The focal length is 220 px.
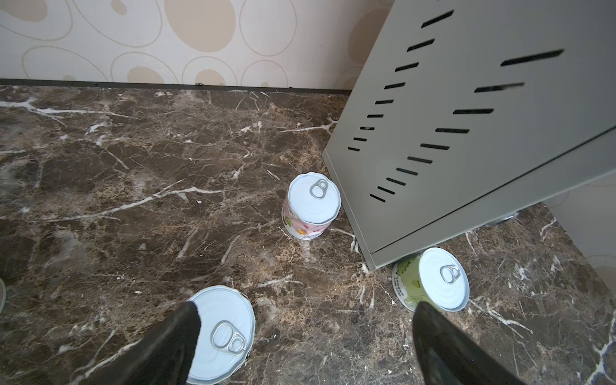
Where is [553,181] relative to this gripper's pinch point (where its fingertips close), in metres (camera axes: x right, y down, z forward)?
(0.154, -0.057, 0.038)

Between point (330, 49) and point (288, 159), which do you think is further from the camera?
point (330, 49)

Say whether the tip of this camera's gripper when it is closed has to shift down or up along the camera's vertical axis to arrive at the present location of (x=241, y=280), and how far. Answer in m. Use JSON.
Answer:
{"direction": "down", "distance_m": 0.057}

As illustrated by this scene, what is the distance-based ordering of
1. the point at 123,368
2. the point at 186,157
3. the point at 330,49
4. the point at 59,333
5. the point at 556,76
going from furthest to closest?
the point at 330,49 → the point at 186,157 → the point at 59,333 → the point at 556,76 → the point at 123,368

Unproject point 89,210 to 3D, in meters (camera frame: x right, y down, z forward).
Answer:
(-0.275, 0.022, 0.273)

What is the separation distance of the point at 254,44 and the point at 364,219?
0.365m

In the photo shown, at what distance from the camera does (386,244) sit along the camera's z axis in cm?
28.4

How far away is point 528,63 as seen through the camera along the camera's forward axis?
0.133 m

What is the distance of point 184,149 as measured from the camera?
0.344 metres

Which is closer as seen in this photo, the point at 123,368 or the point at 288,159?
the point at 123,368

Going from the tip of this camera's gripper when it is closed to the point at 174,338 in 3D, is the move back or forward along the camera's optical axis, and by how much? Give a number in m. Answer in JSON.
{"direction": "back", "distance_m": 0.017}

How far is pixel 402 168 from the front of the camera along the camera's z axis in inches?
9.43

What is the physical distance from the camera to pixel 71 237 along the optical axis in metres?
0.256

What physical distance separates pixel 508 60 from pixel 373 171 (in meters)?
0.158

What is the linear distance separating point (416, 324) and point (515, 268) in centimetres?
47.0

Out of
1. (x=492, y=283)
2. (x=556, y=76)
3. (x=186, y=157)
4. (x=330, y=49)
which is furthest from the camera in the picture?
(x=330, y=49)

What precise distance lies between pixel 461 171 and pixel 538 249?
0.447 metres

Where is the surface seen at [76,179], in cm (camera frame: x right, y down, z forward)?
(-30.4, -1.5, 28.5)

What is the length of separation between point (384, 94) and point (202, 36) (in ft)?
1.101

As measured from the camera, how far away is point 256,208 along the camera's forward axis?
330 mm

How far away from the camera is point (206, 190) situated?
32.3 cm

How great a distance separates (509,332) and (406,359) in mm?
198

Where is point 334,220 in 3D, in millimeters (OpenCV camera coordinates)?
(47, 44, 354)

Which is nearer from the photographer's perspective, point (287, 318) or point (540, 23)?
point (540, 23)

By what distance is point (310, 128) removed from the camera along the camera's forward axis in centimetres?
43.3

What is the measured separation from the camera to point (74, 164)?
29.4 cm

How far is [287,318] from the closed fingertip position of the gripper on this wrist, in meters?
0.207
